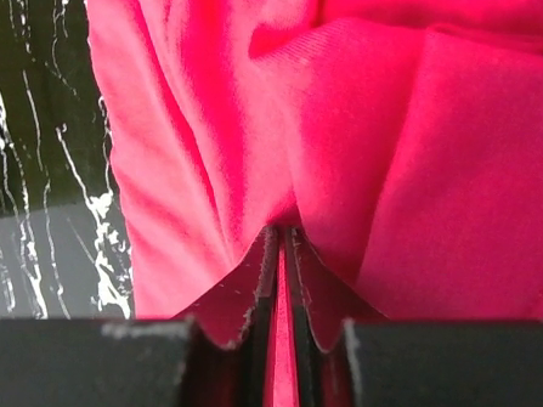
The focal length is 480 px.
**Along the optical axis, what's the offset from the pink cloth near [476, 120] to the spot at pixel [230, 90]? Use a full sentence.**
The additional distance from the camera to the spot at pixel [230, 90], beyond the pink cloth near [476, 120], is 41 millimeters.

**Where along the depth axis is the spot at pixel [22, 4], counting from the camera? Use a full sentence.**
Relative to the camera, the spot at pixel [22, 4] sits at a depth of 230 millimeters.

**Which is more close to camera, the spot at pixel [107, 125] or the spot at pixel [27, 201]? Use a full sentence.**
Of the two, the spot at pixel [107, 125] and the spot at pixel [27, 201], the one nearest the camera is the spot at pixel [107, 125].

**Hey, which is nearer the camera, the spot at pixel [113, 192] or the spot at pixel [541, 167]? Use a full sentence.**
Comparing the spot at pixel [113, 192] with the spot at pixel [541, 167], the nearer to the camera is the spot at pixel [541, 167].

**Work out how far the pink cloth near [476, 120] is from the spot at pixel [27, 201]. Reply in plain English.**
Straight-line distance, the pink cloth near [476, 120] to the spot at pixel [27, 201]: 273 millimeters.

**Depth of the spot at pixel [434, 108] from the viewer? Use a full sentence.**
The z-distance from the camera to the spot at pixel [434, 108] is 105 millimeters.

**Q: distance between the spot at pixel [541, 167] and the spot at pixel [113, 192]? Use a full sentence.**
From the spot at pixel [541, 167] to the spot at pixel [113, 192] it is 179 millimeters.

